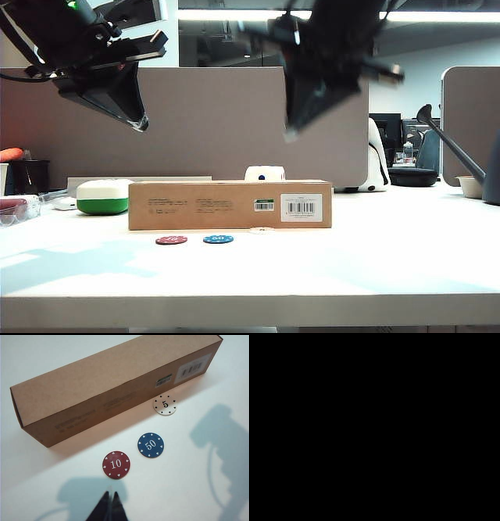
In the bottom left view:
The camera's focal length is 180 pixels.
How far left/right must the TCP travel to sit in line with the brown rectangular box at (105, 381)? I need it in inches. 0.8 inches to the left, more or less.
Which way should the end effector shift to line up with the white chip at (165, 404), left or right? My answer: right.
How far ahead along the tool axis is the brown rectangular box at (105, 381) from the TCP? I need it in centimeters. Still 16.0 centimeters.
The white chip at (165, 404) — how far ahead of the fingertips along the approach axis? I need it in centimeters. Looks like 20.5 centimeters.
